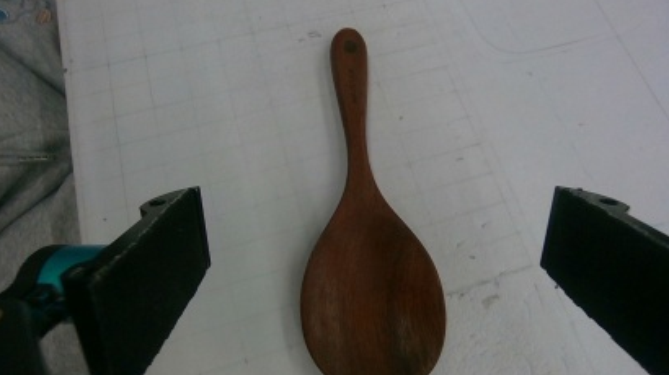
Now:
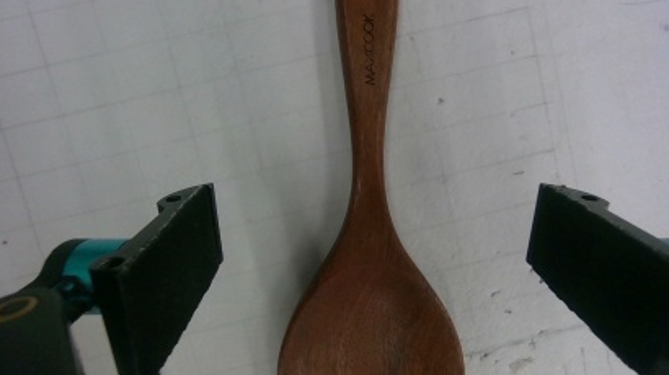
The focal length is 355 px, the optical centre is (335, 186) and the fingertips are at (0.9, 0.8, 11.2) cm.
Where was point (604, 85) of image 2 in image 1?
[502, 105]
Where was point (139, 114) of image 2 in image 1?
[208, 132]
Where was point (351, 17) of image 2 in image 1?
[341, 69]
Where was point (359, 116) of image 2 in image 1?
[349, 120]
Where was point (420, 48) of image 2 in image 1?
[384, 89]
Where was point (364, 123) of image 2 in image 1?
[353, 124]
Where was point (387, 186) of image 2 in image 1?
[372, 168]
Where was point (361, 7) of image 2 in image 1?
[346, 65]
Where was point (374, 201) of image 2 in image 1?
[362, 171]
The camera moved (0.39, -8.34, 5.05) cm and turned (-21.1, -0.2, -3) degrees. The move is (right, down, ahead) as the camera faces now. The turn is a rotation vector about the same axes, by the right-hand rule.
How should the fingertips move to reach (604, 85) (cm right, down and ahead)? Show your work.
Same point in image 1: (502, 105)
Lens distortion: small
Without the rotation = (502, 105) rotated by (21.1, 0.2, 3) degrees = (541, -42)
Shift in y = -42 - 85 = -127 px
Pixels from centre = -42 - 186 = -228 px
Depth = (focal length * move down - pixels from centre * move ahead) / shift = (355 * (-8.34) - (-228) * 5.05) / (-127) = (-2960.7 - (-1151.4)) / (-127) = -1809.3 / (-127) = 14.2 cm
Right of the camera: about 10.9 cm
Down from the camera: about -4.1 cm
From the fingertips = (right, down, depth) - fingertips = (10.9, -4.1, 14.2) - (0.9, 0.8, 11.2) = (10.0, -4.9, 3.0) cm
Is that point where the fingertips would close? no
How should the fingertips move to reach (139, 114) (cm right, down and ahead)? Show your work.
Same point in image 1: (208, 132)
Lens distortion: small
Without the rotation = (208, 132) rotated by (21.1, 0.2, 3) degrees = (199, -25)
Shift in y = -25 - 114 = -139 px
Pixels from centre = -25 - 186 = -211 px
Depth = (focal length * move down - pixels from centre * move ahead) / shift = (355 * (-8.34) - (-211) * 5.05) / (-139) = (-2960.7 - (-1065.55)) / (-139) = -1895.15 / (-139) = 13.6 cm
Right of the camera = (x - centre x) * depth / focal length = (139 - 335) * 13.6 / 355 = -7.5 cm
Down from the camera = (y - centre y) * depth / focal length = (114 - 186) * 13.6 / 355 = -2.8 cm
From the fingertips = (right, down, depth) - fingertips = (-7.5, -2.8, 13.6) - (0.9, 0.8, 11.2) = (-8.4, -3.6, 2.4) cm
Is that point where the fingertips would close? no
